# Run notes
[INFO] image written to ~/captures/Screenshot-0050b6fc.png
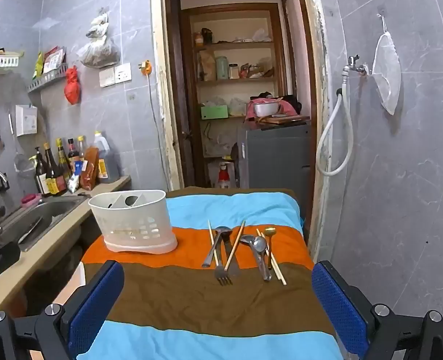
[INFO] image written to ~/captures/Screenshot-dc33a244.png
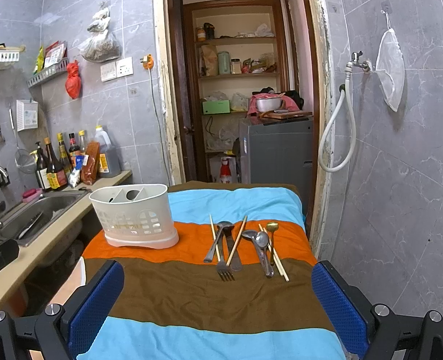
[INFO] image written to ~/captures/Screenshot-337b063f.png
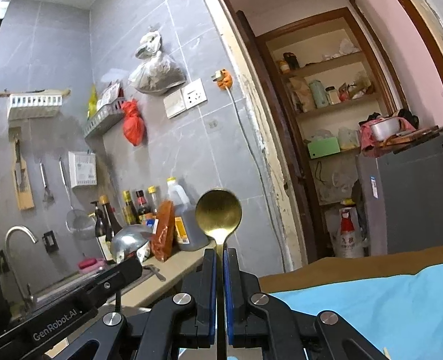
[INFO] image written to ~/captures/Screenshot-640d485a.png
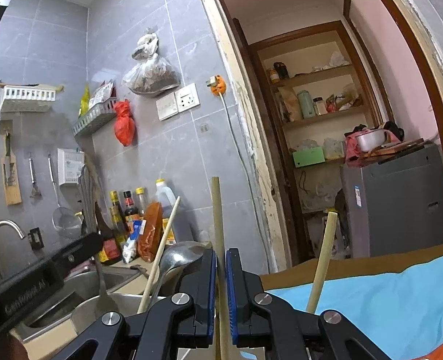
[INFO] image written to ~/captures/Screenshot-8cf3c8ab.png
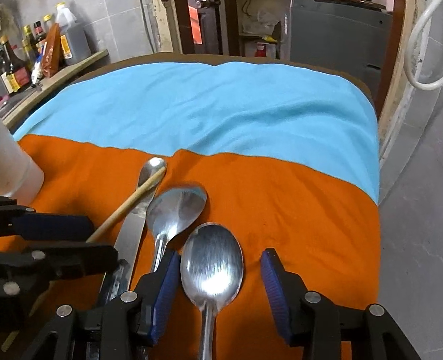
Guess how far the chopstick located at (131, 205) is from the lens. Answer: The chopstick located at (131, 205) sits about 14.8 cm away.
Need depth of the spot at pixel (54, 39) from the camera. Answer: It's about 46.8 cm away.
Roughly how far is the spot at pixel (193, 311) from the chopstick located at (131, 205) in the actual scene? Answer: Roughly 8.5 cm.
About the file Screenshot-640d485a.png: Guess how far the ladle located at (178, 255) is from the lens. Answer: Estimated at 18.4 cm.
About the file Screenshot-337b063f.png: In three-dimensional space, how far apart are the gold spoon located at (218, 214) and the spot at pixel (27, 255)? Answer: They're about 87.9 cm apart.
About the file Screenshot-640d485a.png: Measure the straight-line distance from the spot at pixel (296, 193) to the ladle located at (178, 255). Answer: They're about 168.0 cm apart.
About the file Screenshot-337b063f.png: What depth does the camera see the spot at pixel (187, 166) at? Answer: Roughly 77.5 cm.
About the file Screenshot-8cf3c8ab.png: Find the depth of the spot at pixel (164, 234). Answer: Maybe 12.6 cm.
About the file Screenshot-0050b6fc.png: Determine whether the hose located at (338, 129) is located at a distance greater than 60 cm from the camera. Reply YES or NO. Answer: YES
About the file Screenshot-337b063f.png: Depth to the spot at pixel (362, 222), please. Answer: It's about 131.6 cm away.
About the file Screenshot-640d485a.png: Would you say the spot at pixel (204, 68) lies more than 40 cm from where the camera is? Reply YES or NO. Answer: YES
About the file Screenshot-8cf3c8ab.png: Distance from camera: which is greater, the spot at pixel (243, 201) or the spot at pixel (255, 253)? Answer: My answer is the spot at pixel (243, 201).
